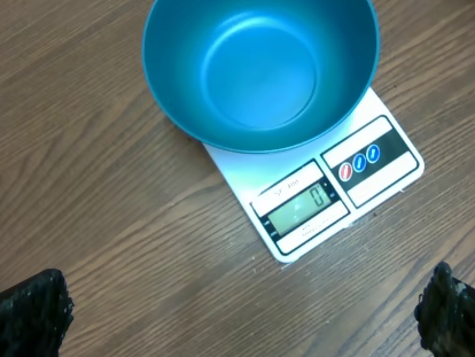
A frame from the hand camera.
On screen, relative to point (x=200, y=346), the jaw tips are higher.
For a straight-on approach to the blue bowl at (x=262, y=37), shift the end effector 1 cm to the right and 2 cm up.
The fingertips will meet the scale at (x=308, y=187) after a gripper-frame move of 5 cm to the right, 9 cm down and 20 cm forward.
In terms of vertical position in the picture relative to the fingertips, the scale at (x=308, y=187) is further up.
